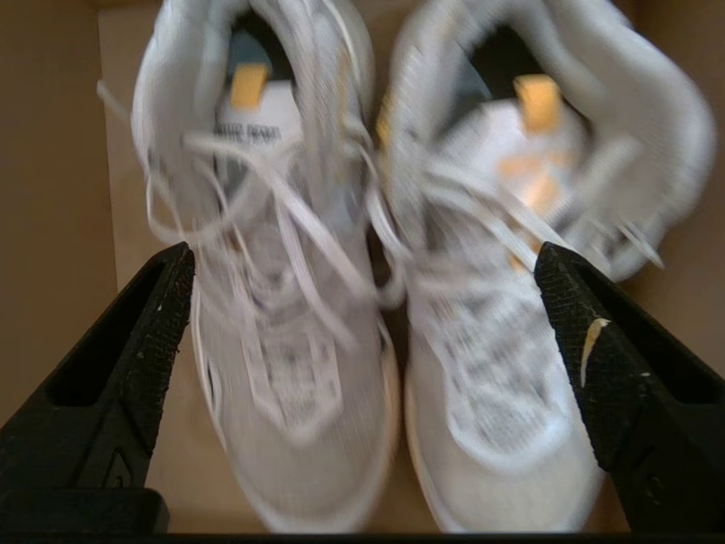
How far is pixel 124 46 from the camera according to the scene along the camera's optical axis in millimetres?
285

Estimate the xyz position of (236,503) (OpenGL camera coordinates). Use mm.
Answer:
(-87, -158, -326)

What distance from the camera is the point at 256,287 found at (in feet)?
0.738

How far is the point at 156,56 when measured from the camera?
0.630ft

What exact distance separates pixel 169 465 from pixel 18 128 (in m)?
0.230

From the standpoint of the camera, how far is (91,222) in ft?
0.953

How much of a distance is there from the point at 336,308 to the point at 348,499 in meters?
0.110

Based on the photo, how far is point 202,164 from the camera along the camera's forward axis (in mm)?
215

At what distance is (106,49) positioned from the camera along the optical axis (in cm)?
29.1

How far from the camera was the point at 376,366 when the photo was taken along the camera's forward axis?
25.1 cm

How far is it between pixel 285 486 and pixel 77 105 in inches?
9.91

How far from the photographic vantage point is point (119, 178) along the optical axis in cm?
30.0

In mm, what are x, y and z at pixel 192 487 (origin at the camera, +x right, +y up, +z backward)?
(-117, -149, -326)

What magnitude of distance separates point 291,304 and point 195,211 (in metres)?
0.063

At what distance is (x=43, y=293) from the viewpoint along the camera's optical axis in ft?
0.825

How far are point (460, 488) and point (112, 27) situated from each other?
1.070ft

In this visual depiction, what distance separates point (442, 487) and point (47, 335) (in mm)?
225

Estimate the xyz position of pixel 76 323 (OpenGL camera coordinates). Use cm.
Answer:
(-17.0, -3.0, -27.6)
